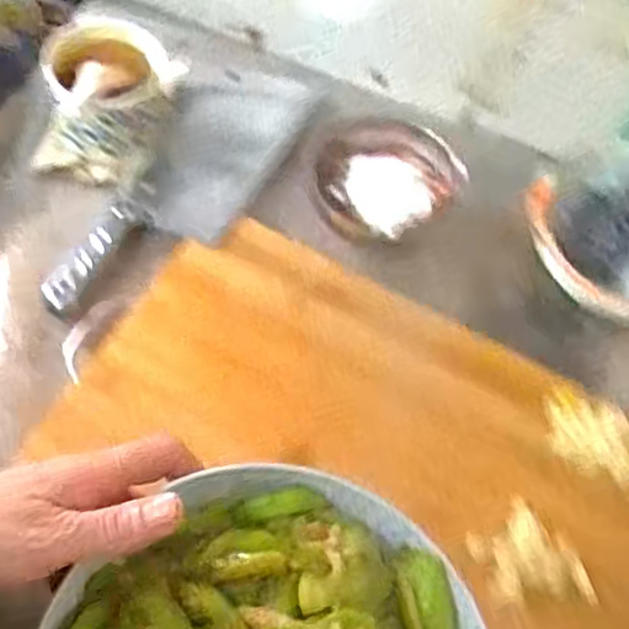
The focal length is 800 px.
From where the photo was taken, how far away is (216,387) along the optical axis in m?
0.556

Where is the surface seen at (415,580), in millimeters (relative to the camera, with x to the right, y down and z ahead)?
(42, 117, 355)

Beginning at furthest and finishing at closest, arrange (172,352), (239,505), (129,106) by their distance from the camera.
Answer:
1. (129,106)
2. (172,352)
3. (239,505)

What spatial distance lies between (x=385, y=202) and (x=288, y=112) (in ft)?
0.460

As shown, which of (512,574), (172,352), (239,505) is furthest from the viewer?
(172,352)

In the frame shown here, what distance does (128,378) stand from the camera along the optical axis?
541 millimetres

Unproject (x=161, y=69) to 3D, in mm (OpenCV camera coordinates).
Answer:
(-128, -200, 664)

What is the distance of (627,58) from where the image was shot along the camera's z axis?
24.46 inches

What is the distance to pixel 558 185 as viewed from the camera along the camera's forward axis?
631 mm

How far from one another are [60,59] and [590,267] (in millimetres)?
429

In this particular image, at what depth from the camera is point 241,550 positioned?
0.332 meters

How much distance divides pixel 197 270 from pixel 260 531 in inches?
10.83

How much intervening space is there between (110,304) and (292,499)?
26.7 cm

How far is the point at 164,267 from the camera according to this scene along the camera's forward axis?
57.5 centimetres

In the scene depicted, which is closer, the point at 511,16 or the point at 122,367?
the point at 122,367

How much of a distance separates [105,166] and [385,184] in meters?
0.216

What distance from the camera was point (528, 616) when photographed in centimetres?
48.2

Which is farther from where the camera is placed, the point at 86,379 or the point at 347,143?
the point at 347,143

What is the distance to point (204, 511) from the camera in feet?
1.130

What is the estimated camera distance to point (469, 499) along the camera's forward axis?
0.546 metres

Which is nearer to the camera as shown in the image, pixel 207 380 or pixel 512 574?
pixel 512 574

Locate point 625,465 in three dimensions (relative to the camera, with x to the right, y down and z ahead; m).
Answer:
(0.192, 0.098, 0.543)

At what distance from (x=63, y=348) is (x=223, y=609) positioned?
10.63 inches
